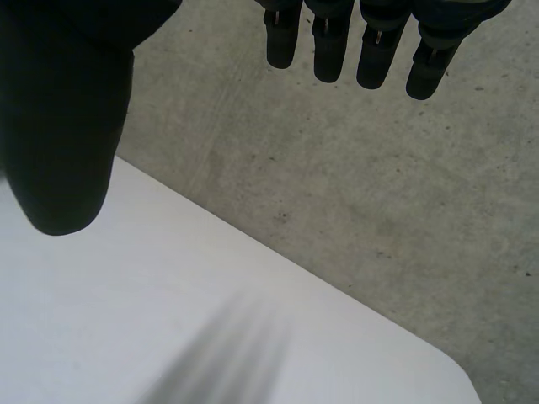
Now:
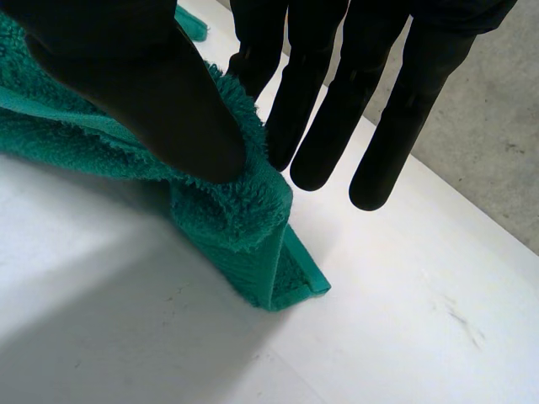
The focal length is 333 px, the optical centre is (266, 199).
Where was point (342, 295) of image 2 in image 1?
out of view
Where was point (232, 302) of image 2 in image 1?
out of view
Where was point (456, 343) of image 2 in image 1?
out of view
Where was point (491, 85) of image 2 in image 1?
[352, 208]
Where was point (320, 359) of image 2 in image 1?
out of view
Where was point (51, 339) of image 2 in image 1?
out of view
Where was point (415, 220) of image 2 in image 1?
[306, 361]
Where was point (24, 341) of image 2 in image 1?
out of view
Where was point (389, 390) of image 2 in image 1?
out of view
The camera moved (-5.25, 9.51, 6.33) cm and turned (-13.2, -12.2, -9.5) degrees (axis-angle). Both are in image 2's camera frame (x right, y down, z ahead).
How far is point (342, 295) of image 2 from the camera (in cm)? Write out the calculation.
Match in image 1: out of view, so can't triangulate
Estimated depth: about 21.7 cm
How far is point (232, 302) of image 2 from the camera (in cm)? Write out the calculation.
Match in image 1: out of view, so can't triangulate
Estimated depth: about 16.9 cm
